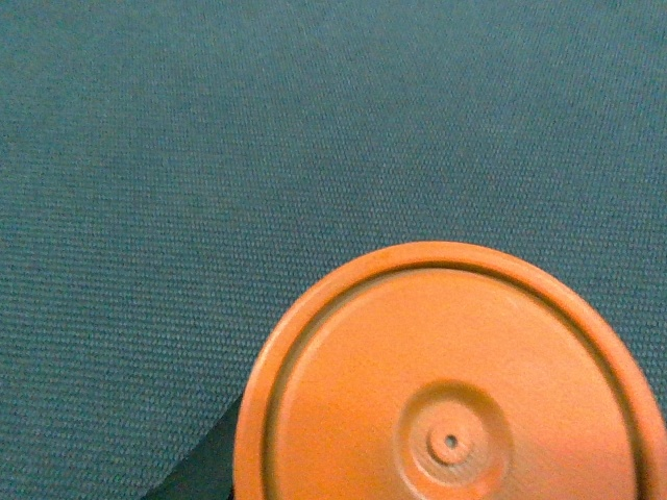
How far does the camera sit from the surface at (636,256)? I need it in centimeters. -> About 14.4 centimeters
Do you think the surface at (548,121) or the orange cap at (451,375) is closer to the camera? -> The orange cap at (451,375)
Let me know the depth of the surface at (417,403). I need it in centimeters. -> About 6.1 centimeters
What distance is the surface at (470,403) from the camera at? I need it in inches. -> About 2.4 inches
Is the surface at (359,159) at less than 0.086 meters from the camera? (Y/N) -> N
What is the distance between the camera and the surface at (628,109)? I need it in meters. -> About 0.174 meters
